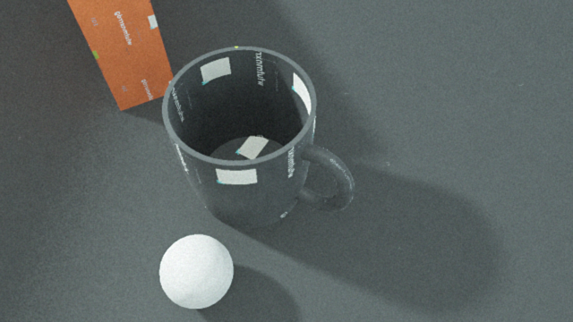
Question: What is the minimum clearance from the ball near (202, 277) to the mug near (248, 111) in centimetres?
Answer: ~1.7 centimeters

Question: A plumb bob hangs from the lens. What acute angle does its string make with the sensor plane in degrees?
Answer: ~57°

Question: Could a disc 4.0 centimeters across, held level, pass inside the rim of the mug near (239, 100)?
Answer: Yes

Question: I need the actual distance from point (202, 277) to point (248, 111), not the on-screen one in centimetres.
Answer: ~12.3 centimeters

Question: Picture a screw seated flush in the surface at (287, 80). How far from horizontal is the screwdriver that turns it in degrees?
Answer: ~0°

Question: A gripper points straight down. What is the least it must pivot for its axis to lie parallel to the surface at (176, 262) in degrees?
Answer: ~67°

